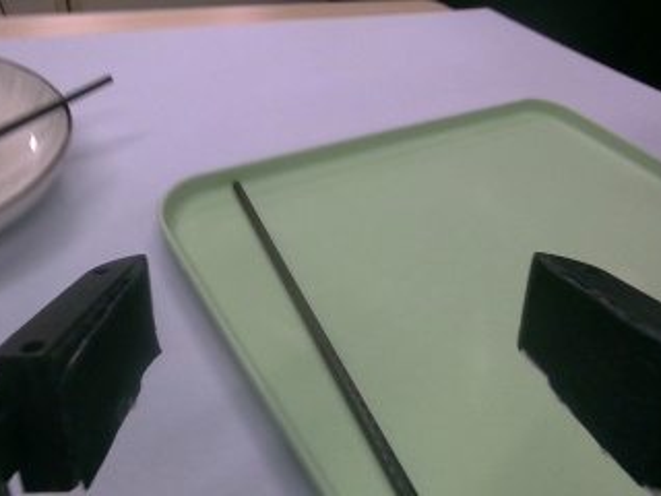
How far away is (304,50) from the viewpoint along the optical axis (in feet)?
1.389

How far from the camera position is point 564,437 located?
0.191 m

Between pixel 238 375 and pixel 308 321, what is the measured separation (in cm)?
3.9

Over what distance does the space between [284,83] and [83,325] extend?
33.5cm

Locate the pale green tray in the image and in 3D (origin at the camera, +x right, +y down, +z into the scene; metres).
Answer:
(476, 207), at (0.091, -0.026, 0.293)

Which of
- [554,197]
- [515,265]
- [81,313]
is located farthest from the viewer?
[554,197]

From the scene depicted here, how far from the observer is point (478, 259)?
0.849ft

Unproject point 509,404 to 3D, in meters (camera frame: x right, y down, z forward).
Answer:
(0.075, 0.066, 0.196)

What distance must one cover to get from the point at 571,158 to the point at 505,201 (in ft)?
0.356

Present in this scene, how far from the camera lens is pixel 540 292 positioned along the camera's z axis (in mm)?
92

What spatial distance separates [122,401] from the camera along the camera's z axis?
7.4 cm

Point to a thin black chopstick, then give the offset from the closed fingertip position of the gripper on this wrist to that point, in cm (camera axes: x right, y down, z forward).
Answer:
(319,342), offset (-0.5, 3.3, 8.1)

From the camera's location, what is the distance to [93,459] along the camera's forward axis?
64mm

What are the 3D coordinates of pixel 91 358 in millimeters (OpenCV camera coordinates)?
(-36, 17, 64)

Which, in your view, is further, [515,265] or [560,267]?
[515,265]

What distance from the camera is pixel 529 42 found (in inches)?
22.97

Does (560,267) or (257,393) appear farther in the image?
(257,393)

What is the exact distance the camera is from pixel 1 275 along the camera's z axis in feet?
0.601

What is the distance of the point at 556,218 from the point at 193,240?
0.233 meters
